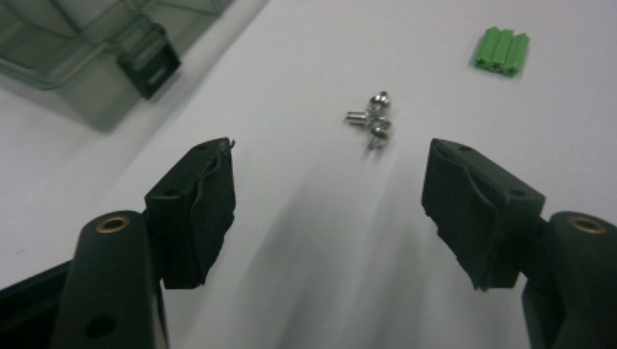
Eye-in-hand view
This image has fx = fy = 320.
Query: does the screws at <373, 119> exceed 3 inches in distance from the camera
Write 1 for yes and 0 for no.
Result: 1
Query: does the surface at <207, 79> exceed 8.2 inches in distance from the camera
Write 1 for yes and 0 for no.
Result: 0
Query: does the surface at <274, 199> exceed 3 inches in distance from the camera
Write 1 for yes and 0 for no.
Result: 1
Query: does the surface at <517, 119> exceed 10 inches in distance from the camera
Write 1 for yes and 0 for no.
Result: 0
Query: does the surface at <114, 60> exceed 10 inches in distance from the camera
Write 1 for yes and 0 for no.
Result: 0
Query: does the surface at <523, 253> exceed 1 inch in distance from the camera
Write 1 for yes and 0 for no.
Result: 1
